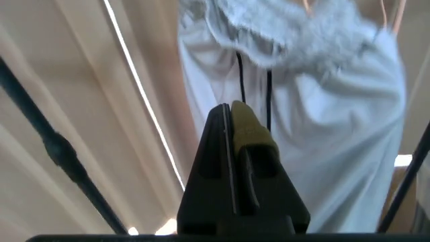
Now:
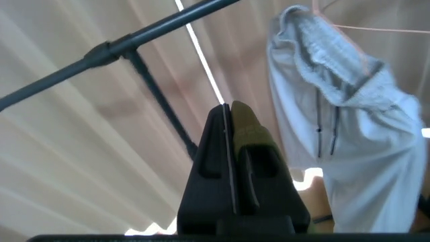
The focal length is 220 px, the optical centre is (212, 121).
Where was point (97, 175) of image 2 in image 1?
out of view
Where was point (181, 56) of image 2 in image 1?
[97, 31]
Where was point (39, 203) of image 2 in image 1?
out of view
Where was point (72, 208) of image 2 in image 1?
out of view
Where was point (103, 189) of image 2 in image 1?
out of view
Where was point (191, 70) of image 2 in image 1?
[111, 52]
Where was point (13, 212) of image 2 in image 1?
out of view
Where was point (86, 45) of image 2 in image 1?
out of view
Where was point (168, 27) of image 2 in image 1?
out of view
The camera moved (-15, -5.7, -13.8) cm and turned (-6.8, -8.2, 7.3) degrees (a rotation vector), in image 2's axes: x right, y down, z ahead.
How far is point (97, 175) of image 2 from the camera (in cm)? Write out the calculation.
Match in image 1: out of view, so can't triangulate
Depth ≈ 98.6 cm
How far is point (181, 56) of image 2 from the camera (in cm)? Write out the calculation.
Match in image 1: (97, 31)
Lens distortion: small
Corrected for the turn = (97, 31) rotated by (6.8, 8.2, -7.3) degrees = (118, 20)
Disparity in x = 118 − 181 = -63 px
Pixels from centre = 118 − 212 = -94 px
Depth = (focal length × move right − pixels from centre × move ahead) / disparity = (220 × (-15) − (-94) × (-13.8)) / (-63) = (-3300 − 1297.2) / (-63) = -4597.2 / (-63) = 73.0 cm
